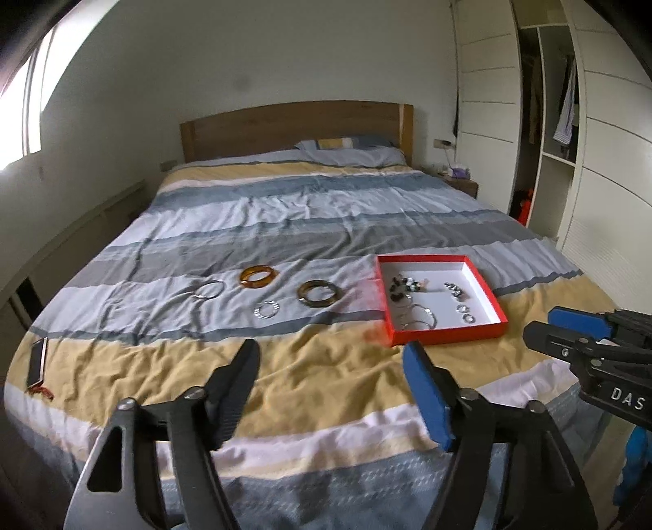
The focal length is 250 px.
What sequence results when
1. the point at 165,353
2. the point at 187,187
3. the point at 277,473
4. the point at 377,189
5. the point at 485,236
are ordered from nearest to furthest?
the point at 277,473, the point at 165,353, the point at 485,236, the point at 377,189, the point at 187,187

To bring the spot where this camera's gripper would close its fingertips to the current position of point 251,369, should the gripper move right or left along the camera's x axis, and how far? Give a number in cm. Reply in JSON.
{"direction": "left", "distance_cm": 3.4}

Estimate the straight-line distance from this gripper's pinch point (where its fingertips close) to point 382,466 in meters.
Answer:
0.19

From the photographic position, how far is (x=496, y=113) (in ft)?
4.13

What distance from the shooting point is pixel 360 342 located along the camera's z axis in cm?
35.6

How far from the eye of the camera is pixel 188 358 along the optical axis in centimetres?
32.6

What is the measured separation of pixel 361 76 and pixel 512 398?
2156 mm

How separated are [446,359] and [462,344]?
0.05 meters

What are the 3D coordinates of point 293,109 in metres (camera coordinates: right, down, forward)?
(-0.286, -1.253, 1.564)

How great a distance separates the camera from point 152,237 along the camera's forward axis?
2.349 ft

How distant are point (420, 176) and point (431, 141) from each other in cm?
87.2

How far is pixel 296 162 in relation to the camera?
4.801ft

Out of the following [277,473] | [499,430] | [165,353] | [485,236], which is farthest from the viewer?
[485,236]

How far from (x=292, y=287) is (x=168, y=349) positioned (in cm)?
25.9

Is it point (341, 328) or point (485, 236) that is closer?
point (341, 328)

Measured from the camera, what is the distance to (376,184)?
1155 millimetres

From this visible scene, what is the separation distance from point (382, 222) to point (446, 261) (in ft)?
0.92

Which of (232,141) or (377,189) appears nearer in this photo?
(377,189)

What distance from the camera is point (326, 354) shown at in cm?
34.1

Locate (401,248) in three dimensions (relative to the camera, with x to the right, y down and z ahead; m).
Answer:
(0.171, -0.070, 0.592)

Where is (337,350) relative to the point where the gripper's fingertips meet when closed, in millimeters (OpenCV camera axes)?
(9, 69, 216)

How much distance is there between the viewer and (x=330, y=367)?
0.32 metres

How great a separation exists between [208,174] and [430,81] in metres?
1.93

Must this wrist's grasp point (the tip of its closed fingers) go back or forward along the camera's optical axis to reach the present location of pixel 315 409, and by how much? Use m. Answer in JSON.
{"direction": "forward", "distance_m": 0.138}

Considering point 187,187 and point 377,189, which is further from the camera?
point 187,187

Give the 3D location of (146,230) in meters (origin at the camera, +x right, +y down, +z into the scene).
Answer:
(-0.713, -0.179, 0.766)

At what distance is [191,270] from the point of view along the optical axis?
529 millimetres
